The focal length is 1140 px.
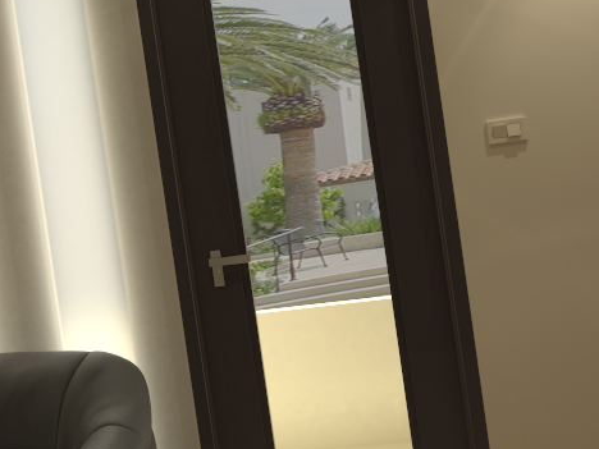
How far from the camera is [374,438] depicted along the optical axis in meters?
4.11

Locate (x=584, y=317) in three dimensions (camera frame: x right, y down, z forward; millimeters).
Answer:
(956, 313, 3940)

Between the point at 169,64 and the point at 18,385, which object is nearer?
the point at 18,385

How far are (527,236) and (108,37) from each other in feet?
5.32

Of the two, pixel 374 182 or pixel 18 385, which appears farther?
pixel 374 182

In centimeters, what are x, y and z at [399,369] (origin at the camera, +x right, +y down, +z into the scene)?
(35, 51, 407)

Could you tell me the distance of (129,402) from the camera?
12.3 feet

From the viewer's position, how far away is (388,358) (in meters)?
4.08

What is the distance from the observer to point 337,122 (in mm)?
4029

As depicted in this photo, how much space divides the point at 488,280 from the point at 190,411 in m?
1.15

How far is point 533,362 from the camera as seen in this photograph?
3969 millimetres

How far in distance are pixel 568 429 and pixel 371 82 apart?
136 cm

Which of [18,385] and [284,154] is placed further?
[284,154]

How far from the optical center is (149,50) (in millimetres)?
4021

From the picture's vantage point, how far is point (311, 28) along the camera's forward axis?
401cm

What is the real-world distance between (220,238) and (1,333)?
0.89 metres

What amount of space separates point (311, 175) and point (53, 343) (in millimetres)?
1129

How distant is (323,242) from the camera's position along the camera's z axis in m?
4.07

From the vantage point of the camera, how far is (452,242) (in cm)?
397

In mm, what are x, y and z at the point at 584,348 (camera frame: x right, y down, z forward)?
(957, 418, 3950)

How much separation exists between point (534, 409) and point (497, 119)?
100 centimetres
